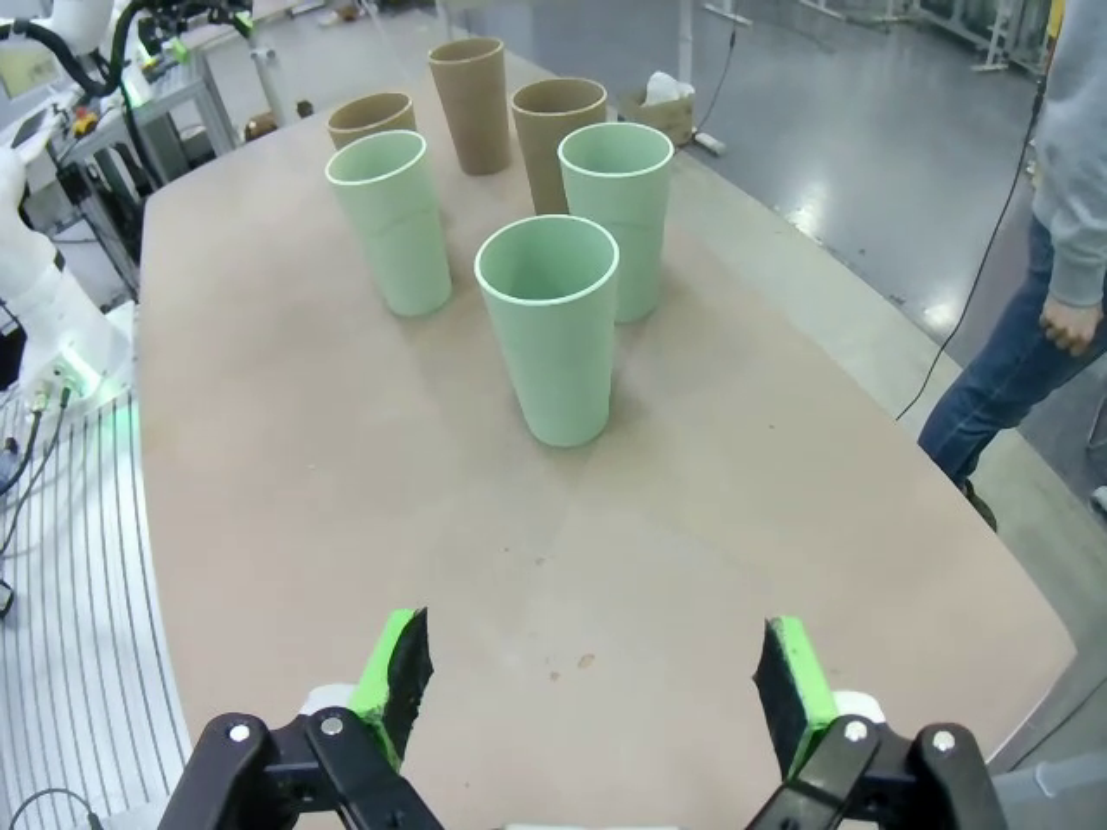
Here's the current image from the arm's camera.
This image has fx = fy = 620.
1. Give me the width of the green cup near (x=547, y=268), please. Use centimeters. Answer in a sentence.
The span of the green cup near (x=547, y=268) from edge to edge is 7.5 centimeters.
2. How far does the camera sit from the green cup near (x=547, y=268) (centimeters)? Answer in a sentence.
The green cup near (x=547, y=268) is at a depth of 41.9 centimeters.
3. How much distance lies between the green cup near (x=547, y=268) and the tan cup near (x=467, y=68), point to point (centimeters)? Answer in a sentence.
As the crow flies, the green cup near (x=547, y=268) to the tan cup near (x=467, y=68) is 34.9 centimeters.
